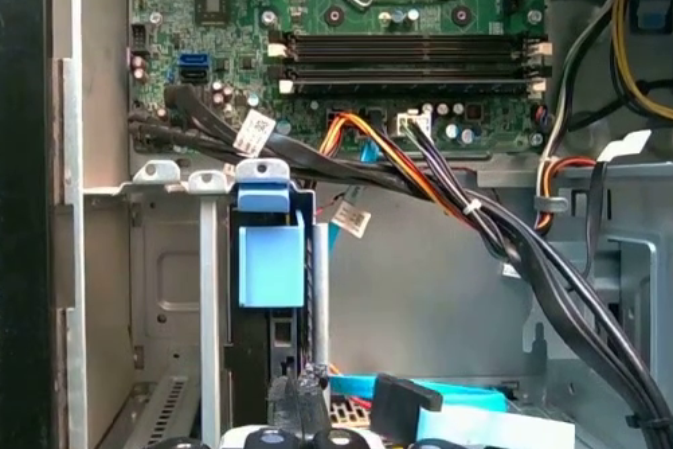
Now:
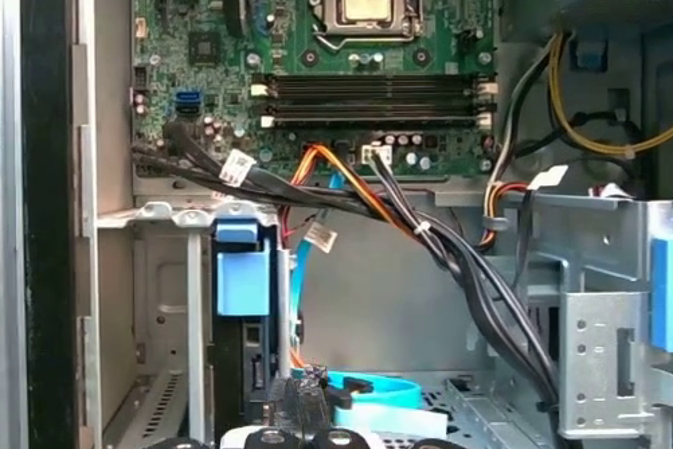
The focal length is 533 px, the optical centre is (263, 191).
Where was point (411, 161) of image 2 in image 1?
[452, 135]
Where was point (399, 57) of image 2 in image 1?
[436, 15]
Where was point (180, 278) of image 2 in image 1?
[184, 271]
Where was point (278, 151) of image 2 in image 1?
[298, 123]
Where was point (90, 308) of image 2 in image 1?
[74, 296]
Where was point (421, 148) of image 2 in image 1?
[462, 119]
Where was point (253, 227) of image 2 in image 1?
[284, 193]
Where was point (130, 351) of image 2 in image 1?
[127, 354]
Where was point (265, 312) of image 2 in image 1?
[298, 303]
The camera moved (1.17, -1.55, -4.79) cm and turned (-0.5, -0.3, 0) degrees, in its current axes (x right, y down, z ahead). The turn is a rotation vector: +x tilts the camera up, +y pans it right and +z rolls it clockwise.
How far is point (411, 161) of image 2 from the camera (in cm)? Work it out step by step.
Match in image 1: (452, 135)
Lens distortion: small
Corrected for the turn = (452, 135) rotated by (0.5, 0.3, 0) degrees = (455, 130)
Disparity in x = 455 - 411 = 44 px
Pixels from centre = 455 - 263 = 192 px
Depth = (focal length · move right - pixels from centre · move ahead) / disparity = (533 · 1.17 - 192 · (-4.79)) / 44 = (623.61 - (-919.68)) / 44 = 1543.29 / 44 = 35.1 cm
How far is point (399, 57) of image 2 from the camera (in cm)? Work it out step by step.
Match in image 1: (436, 15)
Lens distortion: small
Corrected for the turn = (436, 15) rotated by (0.5, 0.3, 0) degrees = (440, 10)
Disparity in y = 10 - 57 = -47 px
Pixels from centre = 10 - 191 = -181 px
Depth = (focal length · move down - pixels from centre · move ahead) / disparity = (533 · (-1.55) - (-181) · (-4.79)) / (-47) = (-826.15 - 866.99) / (-47) = -1693.14 / (-47) = 36.0 cm
